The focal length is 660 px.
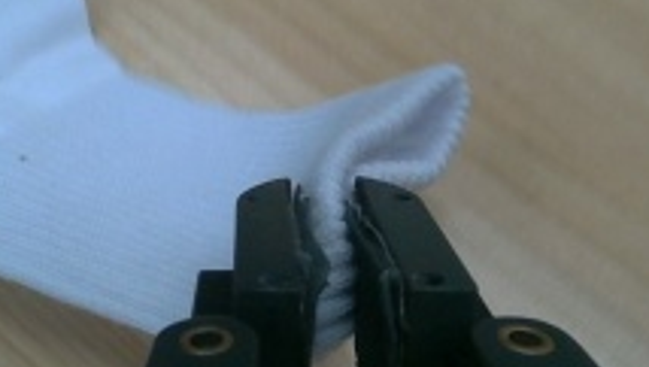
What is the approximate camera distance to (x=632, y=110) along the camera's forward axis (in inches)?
6.67

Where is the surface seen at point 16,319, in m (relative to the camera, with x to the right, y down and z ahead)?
(-0.073, 0.032, 0.149)

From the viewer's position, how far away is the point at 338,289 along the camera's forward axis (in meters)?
0.095

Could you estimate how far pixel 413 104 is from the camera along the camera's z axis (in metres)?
0.149

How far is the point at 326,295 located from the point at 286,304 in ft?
0.065

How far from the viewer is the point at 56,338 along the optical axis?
14.7 cm

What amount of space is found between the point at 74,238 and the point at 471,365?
88 millimetres

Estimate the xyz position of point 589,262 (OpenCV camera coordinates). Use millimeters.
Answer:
(59, 18, 152)

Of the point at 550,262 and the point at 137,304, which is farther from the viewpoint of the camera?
the point at 550,262

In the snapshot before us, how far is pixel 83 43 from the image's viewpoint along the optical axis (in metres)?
0.184

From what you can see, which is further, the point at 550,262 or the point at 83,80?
the point at 83,80

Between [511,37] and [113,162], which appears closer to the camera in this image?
[113,162]

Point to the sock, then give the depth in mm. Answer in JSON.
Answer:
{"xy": [80, 177], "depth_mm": 149}

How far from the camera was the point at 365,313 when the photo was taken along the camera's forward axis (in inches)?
3.47

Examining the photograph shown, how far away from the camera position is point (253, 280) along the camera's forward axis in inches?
3.04

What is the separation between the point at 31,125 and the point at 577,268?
0.136 m

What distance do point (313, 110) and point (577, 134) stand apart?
0.212 ft

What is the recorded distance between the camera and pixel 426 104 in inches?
6.03
